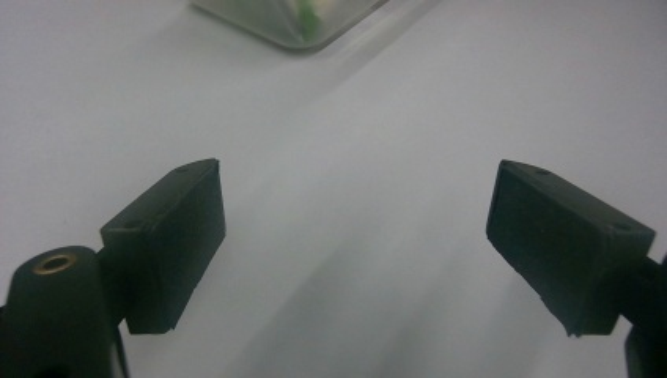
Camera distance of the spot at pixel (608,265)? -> The camera's distance to the spot at pixel (608,265) comes out to 6.6 centimeters.
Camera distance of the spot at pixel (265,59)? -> The camera's distance to the spot at pixel (265,59) comes out to 21.5 centimeters.
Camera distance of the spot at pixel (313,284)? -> The camera's distance to the spot at pixel (313,284) comes out to 12.9 centimeters.
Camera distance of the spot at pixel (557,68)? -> The camera's distance to the spot at pixel (557,68) comes out to 20.2 centimeters.
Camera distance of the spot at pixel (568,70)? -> The camera's distance to the spot at pixel (568,70) comes out to 20.1 centimeters.
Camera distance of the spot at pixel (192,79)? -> The camera's distance to the spot at pixel (192,79) comes out to 20.6 centimeters.
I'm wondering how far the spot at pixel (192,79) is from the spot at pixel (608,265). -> The spot at pixel (192,79) lies at a distance from the spot at pixel (608,265) of about 21.3 centimeters.
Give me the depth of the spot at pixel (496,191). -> The z-distance from the camera to the spot at pixel (496,191) is 9.6 centimeters.
